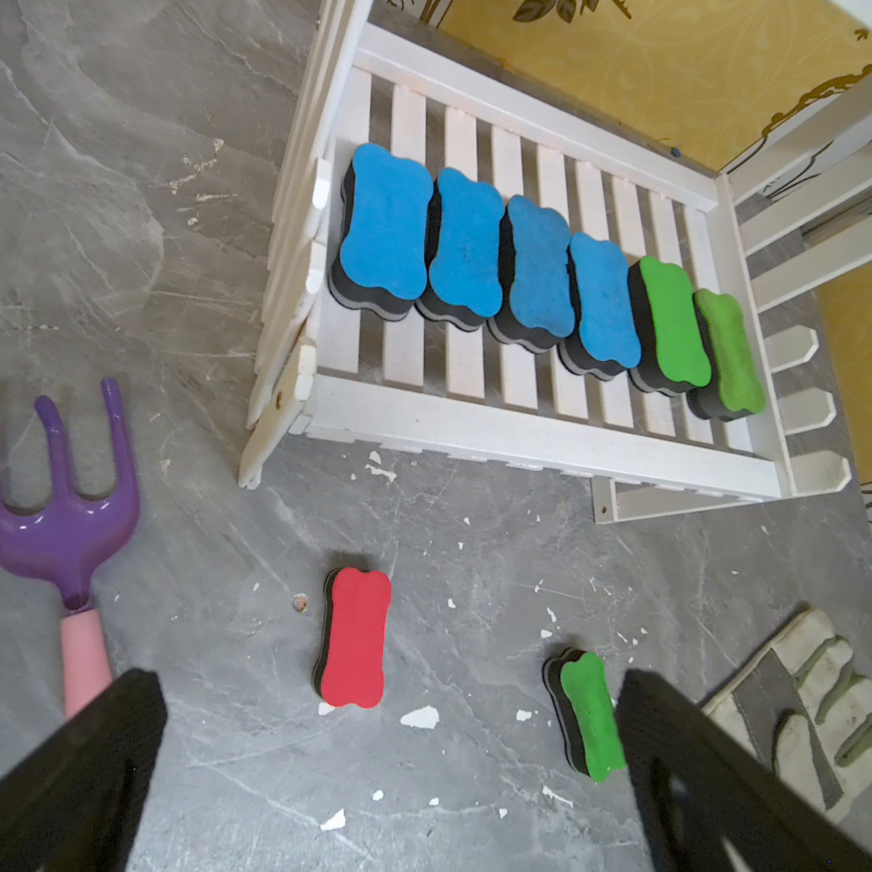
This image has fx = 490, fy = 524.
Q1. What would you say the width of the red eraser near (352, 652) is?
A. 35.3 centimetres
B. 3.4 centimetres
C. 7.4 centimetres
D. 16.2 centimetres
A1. B.

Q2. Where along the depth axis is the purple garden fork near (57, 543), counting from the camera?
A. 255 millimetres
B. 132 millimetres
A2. A.

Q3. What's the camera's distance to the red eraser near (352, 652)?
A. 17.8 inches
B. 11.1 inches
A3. B.

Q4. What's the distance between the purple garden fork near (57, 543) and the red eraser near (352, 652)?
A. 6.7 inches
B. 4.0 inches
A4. A.

